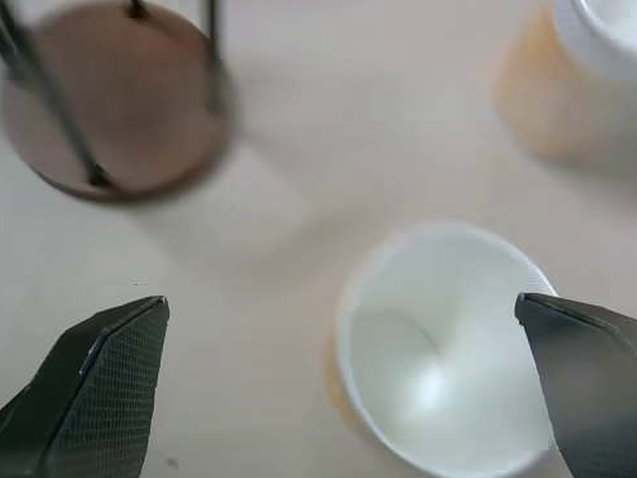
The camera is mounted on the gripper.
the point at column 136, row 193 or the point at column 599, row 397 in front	the point at column 599, row 397
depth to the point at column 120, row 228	22.7 centimeters
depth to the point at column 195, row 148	24.5 centimeters
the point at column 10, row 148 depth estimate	22.9 centimeters
